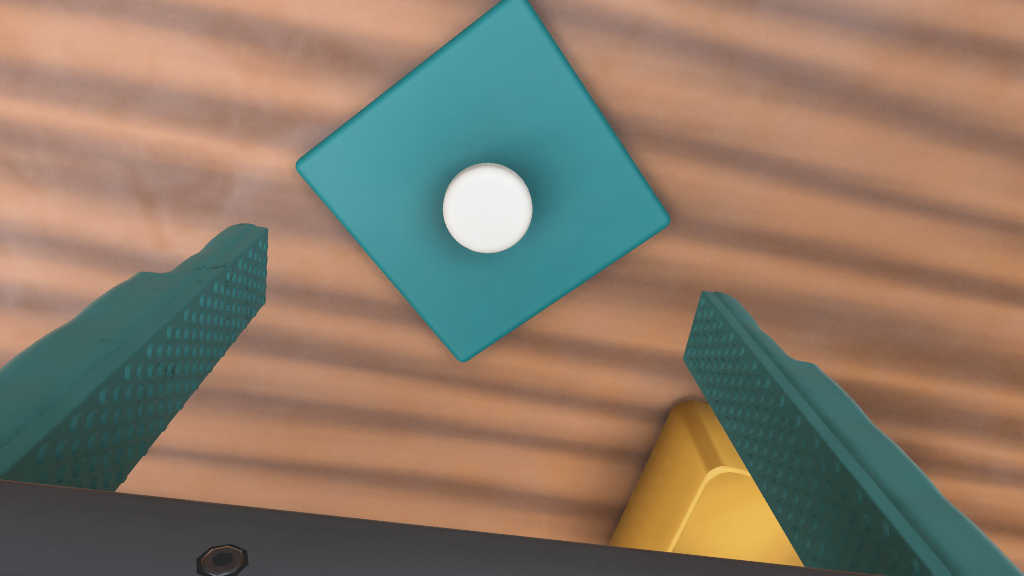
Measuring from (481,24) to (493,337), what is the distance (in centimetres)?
13.7

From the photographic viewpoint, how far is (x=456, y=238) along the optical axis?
0.278 metres

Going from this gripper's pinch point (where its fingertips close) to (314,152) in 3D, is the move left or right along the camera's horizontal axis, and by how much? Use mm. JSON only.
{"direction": "left", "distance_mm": 75}

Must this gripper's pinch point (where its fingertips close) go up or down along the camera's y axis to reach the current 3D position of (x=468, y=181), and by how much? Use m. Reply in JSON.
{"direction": "up", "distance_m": 0.044}

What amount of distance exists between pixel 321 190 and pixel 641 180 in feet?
0.454

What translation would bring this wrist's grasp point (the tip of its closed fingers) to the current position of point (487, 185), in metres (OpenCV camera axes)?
(-0.002, -0.043, 0.061)

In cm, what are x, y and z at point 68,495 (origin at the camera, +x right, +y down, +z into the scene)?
(-4.6, 2.2, 7.2)

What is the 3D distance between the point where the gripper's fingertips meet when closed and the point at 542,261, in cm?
10.6

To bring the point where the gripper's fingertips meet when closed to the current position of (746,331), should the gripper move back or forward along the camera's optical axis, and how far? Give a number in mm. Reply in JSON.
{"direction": "back", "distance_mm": 26}

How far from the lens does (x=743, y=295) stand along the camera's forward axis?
33.0cm

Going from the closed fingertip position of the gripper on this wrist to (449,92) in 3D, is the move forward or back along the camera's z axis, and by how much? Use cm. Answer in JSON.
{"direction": "forward", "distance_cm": 7.5}

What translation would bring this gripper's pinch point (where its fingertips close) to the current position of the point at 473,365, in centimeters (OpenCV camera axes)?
(-1.1, 3.5, 12.9)

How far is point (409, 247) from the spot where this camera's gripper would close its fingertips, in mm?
107

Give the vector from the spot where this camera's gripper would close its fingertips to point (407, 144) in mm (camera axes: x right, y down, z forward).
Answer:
(-36, -63, 82)

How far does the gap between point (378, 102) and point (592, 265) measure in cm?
11.7

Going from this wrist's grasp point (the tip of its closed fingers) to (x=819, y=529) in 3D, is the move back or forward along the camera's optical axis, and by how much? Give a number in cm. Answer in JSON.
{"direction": "back", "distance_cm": 7.7}

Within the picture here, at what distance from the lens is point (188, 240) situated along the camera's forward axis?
1.016ft

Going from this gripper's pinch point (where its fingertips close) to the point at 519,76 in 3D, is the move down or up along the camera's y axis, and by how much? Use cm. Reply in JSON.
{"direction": "up", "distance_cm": 8.9}

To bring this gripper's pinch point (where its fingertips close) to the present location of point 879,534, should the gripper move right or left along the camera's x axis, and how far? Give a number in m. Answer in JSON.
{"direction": "right", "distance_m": 0.068}

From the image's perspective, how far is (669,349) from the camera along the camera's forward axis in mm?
338
